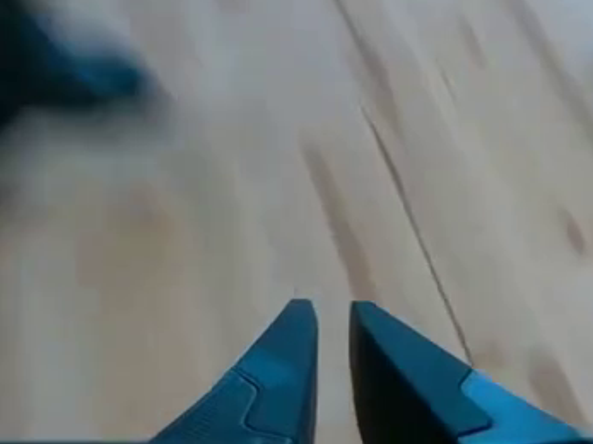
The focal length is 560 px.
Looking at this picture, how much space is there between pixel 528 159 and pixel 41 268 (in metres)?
0.277

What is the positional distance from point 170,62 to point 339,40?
107 mm

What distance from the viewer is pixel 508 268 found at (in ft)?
0.966

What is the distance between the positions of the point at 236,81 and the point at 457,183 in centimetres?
14.6

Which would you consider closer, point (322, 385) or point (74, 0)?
point (322, 385)

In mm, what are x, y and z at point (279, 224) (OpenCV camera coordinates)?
(-9, 2, 307)

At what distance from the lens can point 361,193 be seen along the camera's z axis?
314 mm

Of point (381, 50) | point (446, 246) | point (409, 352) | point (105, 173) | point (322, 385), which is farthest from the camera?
point (381, 50)

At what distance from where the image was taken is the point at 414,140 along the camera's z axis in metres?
0.327

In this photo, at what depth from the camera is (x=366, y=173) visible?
12.56 inches

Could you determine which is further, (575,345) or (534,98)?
(534,98)

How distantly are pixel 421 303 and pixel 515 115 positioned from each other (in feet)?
0.430

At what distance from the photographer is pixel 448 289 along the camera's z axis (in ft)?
0.954

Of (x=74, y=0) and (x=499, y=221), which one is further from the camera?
(x=74, y=0)

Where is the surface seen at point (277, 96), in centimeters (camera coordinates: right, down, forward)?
(-1.1, -7.6, 34.1)

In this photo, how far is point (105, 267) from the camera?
300mm

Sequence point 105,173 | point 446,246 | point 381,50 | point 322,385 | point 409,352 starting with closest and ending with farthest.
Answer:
point 409,352 → point 322,385 → point 446,246 → point 105,173 → point 381,50

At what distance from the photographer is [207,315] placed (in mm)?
288

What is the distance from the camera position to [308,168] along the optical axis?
12.64 inches

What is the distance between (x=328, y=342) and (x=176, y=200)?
11.6 centimetres

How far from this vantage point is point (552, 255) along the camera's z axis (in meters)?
0.297

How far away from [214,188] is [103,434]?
0.458ft

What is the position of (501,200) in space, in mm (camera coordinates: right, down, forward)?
(113, -12, 310)
